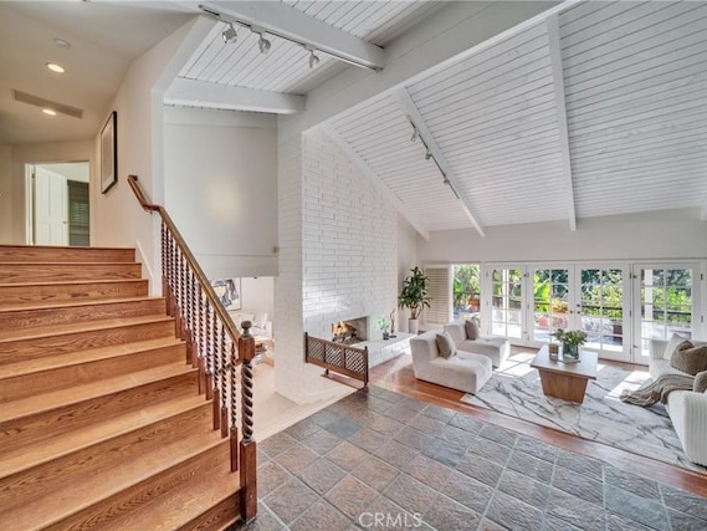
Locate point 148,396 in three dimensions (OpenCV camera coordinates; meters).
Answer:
(-1.35, 0.86, 2.00)

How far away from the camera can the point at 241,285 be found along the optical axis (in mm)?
7939

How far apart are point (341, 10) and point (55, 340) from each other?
3298 mm

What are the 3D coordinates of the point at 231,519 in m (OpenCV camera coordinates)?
(-0.71, 1.46, 1.76)

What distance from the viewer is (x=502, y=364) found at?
513cm

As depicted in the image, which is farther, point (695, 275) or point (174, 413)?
point (695, 275)

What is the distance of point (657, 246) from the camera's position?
16.9 feet

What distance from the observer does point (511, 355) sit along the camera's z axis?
576 cm

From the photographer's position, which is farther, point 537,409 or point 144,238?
point 537,409

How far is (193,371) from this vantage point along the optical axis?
2.19 metres

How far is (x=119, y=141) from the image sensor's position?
134 inches

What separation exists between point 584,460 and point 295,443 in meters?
2.31

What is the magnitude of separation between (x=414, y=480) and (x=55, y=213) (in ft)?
21.7

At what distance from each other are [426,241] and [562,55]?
4684mm

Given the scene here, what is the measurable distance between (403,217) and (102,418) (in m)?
6.25

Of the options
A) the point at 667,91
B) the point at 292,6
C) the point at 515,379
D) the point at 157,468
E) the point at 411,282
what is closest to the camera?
the point at 157,468

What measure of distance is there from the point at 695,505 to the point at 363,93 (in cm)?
439

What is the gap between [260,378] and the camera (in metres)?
5.54

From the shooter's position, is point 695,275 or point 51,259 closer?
point 51,259

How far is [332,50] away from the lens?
283 cm

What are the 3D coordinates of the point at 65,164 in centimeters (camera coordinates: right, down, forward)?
(-497, -173, 517)

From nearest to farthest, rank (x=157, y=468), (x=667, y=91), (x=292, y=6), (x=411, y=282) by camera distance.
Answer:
(x=157, y=468) → (x=292, y=6) → (x=667, y=91) → (x=411, y=282)

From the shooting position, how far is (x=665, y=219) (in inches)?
200
